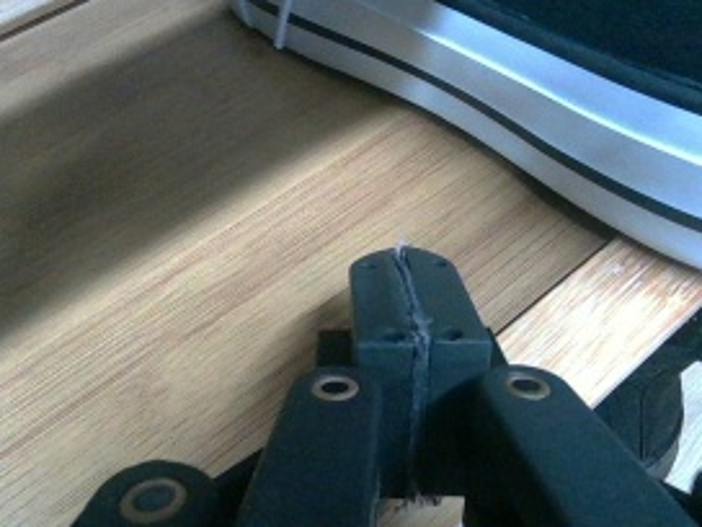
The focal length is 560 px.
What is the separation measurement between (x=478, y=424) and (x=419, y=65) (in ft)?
0.294

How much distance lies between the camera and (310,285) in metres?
0.122

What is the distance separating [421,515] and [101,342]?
7.6 centimetres

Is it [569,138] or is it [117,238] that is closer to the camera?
[569,138]

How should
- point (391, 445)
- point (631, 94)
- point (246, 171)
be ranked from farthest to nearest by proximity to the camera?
point (246, 171) → point (631, 94) → point (391, 445)

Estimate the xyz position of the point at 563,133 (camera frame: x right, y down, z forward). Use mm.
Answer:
(42, -25, 110)

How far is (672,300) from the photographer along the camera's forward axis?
4.20 inches

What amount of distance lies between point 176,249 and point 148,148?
0.038m

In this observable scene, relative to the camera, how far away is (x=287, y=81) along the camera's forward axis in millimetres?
163

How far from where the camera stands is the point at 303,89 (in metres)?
0.160

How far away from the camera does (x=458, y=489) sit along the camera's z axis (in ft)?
0.261

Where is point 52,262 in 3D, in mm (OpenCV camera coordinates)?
(-71, 0, 133)

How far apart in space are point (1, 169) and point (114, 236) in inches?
1.85

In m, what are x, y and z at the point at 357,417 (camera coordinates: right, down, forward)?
(0.001, 0.018, 0.064)

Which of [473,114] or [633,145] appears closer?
[633,145]

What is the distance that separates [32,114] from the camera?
6.51 inches

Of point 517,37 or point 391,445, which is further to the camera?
point 517,37

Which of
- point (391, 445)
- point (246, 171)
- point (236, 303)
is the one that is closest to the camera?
point (391, 445)

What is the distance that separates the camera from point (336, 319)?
116mm

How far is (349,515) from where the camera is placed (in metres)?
0.051

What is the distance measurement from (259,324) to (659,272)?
81 mm

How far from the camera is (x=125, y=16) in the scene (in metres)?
0.188

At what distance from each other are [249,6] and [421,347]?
13.4 cm
